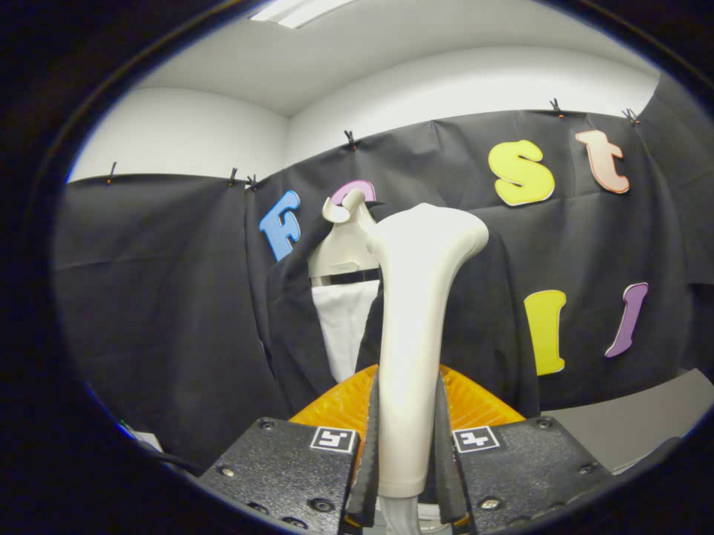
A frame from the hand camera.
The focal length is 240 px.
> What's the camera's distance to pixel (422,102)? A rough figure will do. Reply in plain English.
The camera sees pixel (422,102) at a depth of 44 inches.
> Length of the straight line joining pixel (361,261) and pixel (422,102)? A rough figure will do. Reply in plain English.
A string stretched from pixel (361,261) to pixel (422,102) would measure 57 inches.
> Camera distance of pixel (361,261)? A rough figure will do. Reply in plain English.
The depth of pixel (361,261) is 13 inches.
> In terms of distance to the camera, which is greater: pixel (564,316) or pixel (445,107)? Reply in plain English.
When pixel (564,316) and pixel (445,107) are compared by camera distance, the farther is pixel (445,107).
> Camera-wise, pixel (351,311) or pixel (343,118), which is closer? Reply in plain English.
The nearer to the camera, of pixel (351,311) and pixel (343,118), is pixel (351,311).
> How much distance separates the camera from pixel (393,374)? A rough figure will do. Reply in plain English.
The estimated depth of pixel (393,374) from the camera is 4 inches.
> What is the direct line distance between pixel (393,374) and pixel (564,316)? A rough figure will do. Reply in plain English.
The actual distance between pixel (393,374) and pixel (564,316) is close to 25 inches.
